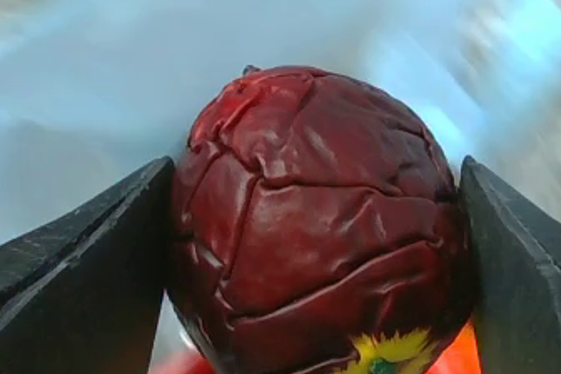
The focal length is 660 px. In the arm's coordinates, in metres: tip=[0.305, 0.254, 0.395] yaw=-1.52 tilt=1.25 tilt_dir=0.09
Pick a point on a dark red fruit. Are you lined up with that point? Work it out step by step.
Dark red fruit: pixel (319, 232)
Going straight down, the gripper lands at: (316, 176)
Gap right in the picture ≈ 0.006 m
Gap up in the picture ≈ -0.018 m
Picture right, in the arm's axes = (cos(yaw), sin(yaw)) = (cos(-1.52), sin(-1.52)) = (0.051, -0.999)
Picture up, in the arm's axes = (-sin(yaw), cos(yaw)) = (0.999, 0.051)
Move = gap right × picture right + gap up × picture up = 0.006 × (0.051, -0.999) + (-0.018) × (0.999, 0.051) = (-0.018, -0.007) m
Goal = tip + move = (0.305, 0.254) + (-0.018, -0.007) = (0.287, 0.247) m
Length of the move = √((-0.018)² + (-0.007)²) = 0.019 m
Lined up (within 0.02 m)? 0.019 < 0.02, so yes
